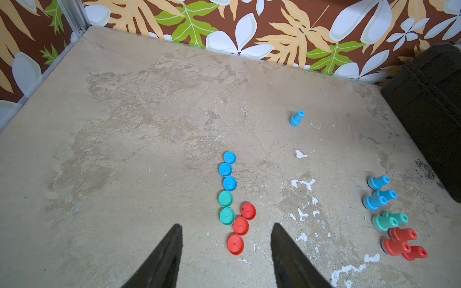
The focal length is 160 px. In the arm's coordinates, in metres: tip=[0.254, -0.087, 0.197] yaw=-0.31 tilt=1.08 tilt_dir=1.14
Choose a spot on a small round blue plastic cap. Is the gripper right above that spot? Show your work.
Small round blue plastic cap: at (229, 183)
Where the gripper would land: (201, 248)
Offset right in the image ≈ 0.044 m
Offset up in the image ≈ 0.097 m
Image right, in the arm's axes = (cos(yaw), sin(yaw)) = (cos(-0.31), sin(-0.31)) = (0.952, -0.305)
Image up, in the arm's axes = (-sin(yaw), cos(yaw)) = (0.305, 0.952)
Move = offset right × image right + offset up × image up = 0.044 × (0.952, -0.305) + 0.097 × (0.305, 0.952) = (0.071, 0.079) m
Goal = tip + move = (0.254, -0.087) + (0.071, 0.079) = (0.325, -0.008) m
Length of the move = √(0.071² + 0.079²) = 0.106 m
Lined up (within 0.02 m)? 0.106 ≥ 0.02, so no
